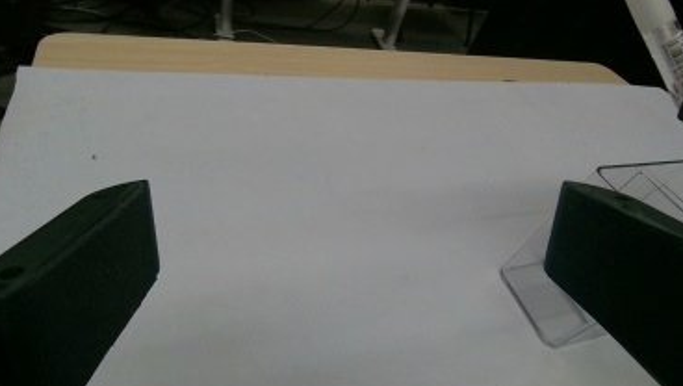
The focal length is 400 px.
- The spot at pixel (2, 203) is how far from the camera (cm)? Answer in JSON.
- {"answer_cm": 22.7}
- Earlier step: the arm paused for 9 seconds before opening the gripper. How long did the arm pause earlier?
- 9 seconds
- Compute the depth of the spot at pixel (637, 121) in camera coordinates. Answer in cm. Answer in JSON.
- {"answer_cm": 51.4}
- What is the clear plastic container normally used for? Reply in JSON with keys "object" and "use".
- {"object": "clear plastic container", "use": "holding or storing small items"}
- How far off is the box at (548, 307) from whoever took this picture (cm)? Answer in JSON.
- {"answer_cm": 27.0}
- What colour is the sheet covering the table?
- The sheet is white.
- Need to know the nearer one: the spot at pixel (167, 88) or the spot at pixel (563, 73). Answer in JSON.
- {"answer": "spot at pixel (167, 88)"}
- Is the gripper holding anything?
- No, there is nothing held between the gripper's open fingers.
